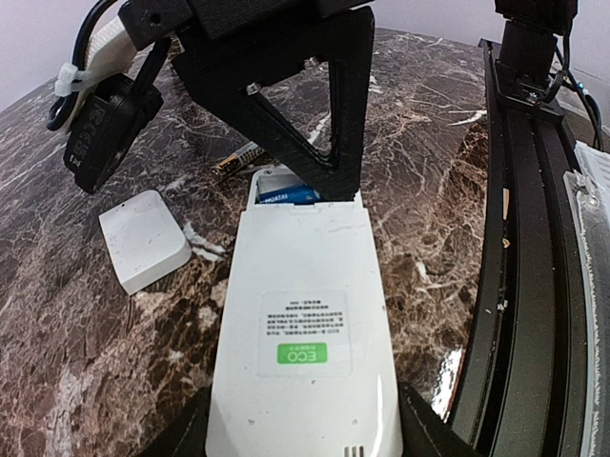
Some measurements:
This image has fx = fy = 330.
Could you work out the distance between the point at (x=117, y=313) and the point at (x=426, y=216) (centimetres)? 15 cm
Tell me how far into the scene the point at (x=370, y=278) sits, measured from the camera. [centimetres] 11 cm
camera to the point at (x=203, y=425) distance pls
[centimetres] 8 cm
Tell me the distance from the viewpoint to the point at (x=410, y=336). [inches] 4 in
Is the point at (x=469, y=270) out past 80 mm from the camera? Yes
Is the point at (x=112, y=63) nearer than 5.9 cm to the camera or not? No
